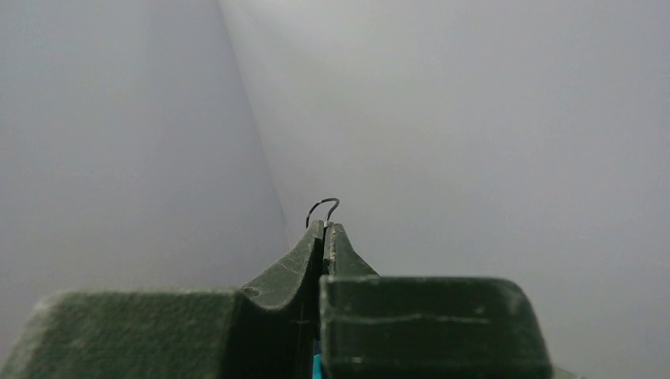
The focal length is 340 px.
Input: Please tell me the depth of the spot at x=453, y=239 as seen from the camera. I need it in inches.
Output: 28.5 inches
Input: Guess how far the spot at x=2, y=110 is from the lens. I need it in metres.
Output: 0.565 metres
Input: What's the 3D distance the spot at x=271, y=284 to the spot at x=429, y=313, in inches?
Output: 2.2 inches
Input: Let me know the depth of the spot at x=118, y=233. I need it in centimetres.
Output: 71.9 centimetres
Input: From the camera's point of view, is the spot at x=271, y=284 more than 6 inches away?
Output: No
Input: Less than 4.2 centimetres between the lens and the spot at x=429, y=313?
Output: Yes
